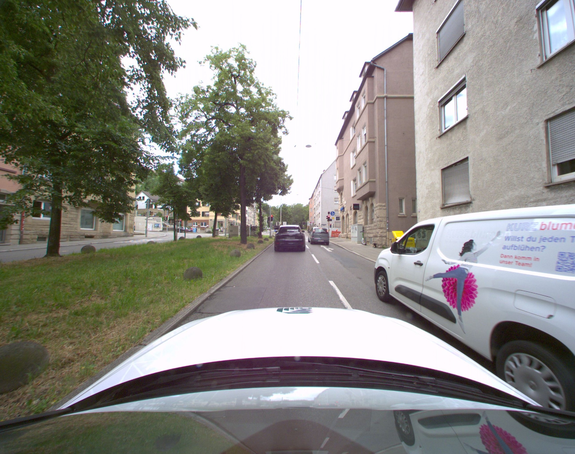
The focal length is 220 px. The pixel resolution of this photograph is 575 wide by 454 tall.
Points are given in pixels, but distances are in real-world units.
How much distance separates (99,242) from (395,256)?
22.5 m

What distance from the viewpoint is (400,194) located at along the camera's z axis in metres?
16.4

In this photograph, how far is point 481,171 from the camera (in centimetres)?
745

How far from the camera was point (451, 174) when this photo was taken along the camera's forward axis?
8.98 meters

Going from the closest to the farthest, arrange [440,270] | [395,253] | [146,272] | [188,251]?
[440,270]
[395,253]
[146,272]
[188,251]

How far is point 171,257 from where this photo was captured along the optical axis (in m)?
8.04

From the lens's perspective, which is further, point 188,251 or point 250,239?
point 250,239

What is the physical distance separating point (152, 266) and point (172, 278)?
5.30 feet

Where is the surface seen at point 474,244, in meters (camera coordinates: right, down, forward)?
(2.10, 0.21, 2.47)

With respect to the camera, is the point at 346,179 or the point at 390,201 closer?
the point at 390,201

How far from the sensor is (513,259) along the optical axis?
2002 millimetres

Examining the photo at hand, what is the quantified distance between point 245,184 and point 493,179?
1208 cm

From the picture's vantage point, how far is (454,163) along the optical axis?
8.80 metres

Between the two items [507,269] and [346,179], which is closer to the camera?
[507,269]

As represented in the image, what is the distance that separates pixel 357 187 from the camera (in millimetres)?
20542

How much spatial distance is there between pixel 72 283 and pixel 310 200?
2986 inches

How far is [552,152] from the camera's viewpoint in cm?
547

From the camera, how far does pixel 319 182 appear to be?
2240 inches

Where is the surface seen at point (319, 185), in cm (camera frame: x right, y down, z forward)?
(725, -1052, 5675)

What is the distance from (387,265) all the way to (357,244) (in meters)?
14.6

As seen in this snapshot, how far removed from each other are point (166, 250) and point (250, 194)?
30.1ft

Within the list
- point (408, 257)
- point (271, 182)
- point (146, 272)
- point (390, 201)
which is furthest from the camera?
point (390, 201)

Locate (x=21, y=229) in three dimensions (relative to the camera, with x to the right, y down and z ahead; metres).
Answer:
(-18.29, 0.27, 14.55)
